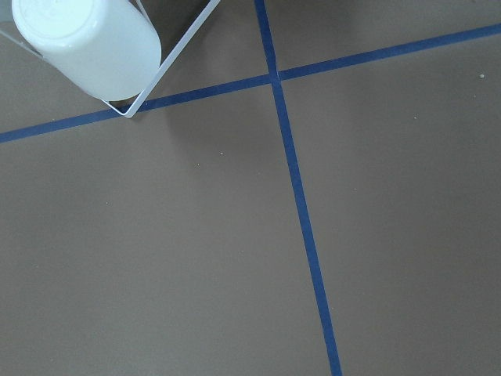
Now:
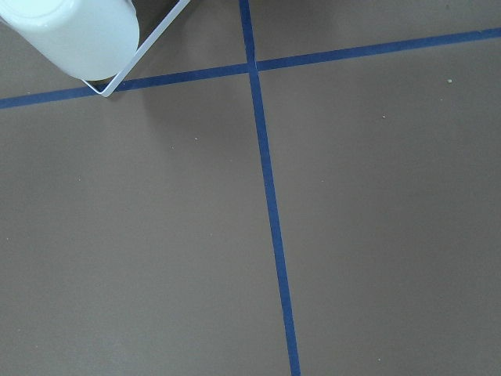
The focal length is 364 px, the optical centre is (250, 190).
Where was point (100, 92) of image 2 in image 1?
[123, 113]
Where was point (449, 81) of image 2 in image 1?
[481, 76]
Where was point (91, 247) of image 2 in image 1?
[121, 271]
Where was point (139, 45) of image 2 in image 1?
[161, 63]
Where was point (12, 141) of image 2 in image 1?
[39, 168]
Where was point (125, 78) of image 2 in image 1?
[148, 98]
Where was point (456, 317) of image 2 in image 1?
out of view
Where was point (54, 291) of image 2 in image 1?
[85, 317]
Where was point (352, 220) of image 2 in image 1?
[390, 228]
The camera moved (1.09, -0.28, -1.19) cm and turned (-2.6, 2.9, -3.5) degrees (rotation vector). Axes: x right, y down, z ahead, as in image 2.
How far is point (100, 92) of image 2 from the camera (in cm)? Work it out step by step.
Match in image 1: (123, 113)
Lens distortion: small
Corrected for the turn = (123, 113) rotated by (2.6, -2.9, 3.5) degrees = (106, 85)
Parallax in y = 85 - 92 = -7 px, too small to triangulate
Estimated depth ≈ 36.8 cm
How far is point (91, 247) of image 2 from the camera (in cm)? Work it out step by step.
Match in image 1: (121, 271)
Lens distortion: small
Corrected for the turn = (121, 271) rotated by (2.6, -2.9, 3.5) degrees = (97, 247)
Parallax in x = 97 - 91 = 6 px, too small to triangulate
Estimated depth ≈ 37.8 cm
